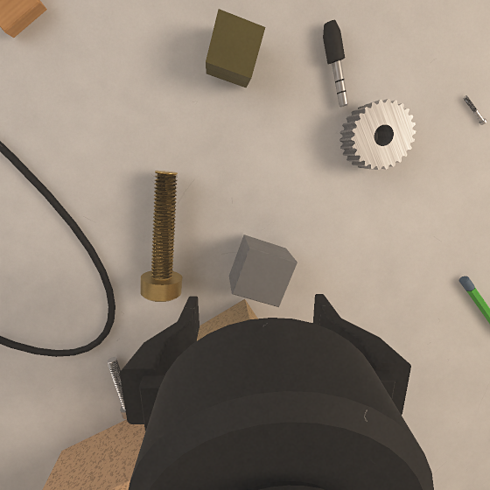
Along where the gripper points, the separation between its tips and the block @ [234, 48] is 59mm.
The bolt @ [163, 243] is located 88mm from the end effector's fingertips.
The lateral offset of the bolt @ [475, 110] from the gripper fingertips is 171mm to the right.
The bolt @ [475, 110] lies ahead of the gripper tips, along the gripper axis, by 98mm.
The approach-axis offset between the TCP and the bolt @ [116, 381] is 62mm.
